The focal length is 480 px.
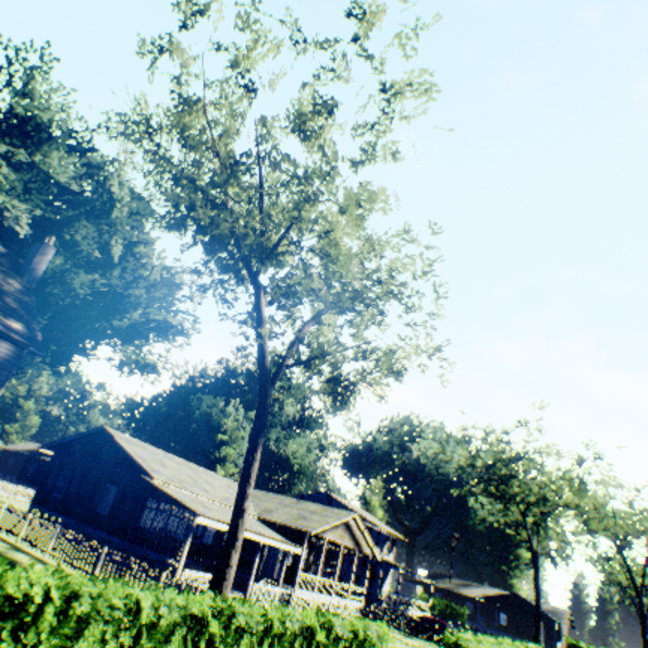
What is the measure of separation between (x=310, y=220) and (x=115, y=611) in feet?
47.1

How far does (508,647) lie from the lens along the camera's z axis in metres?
31.7

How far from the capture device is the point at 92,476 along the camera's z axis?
28775 millimetres

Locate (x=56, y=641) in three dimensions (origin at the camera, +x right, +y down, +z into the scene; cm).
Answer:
(-419, 493, 720)

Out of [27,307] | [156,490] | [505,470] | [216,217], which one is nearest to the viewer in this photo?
[27,307]

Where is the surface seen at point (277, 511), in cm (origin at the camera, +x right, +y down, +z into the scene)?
(-353, 1336, 3468)

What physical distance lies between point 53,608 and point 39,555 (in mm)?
15783

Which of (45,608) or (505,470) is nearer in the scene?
(45,608)

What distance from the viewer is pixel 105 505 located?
35.0m

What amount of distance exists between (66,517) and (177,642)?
2351cm

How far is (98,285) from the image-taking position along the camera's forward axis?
151ft

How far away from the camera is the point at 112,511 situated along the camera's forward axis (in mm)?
26572

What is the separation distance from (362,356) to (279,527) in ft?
62.2

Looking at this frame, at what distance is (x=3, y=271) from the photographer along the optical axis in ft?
60.5

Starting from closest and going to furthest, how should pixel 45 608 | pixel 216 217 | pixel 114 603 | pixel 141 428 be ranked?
pixel 45 608
pixel 114 603
pixel 216 217
pixel 141 428

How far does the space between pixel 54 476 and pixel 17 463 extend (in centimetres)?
4871

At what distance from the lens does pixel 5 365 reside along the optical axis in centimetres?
1553

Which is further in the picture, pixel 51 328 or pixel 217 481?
pixel 51 328

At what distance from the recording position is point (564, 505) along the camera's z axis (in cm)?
5135

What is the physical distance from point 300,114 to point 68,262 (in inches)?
1498

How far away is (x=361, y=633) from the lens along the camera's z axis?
51.2ft

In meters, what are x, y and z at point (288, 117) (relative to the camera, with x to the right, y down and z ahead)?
(-1.38, -7.49, 17.02)

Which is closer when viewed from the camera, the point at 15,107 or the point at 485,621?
the point at 15,107
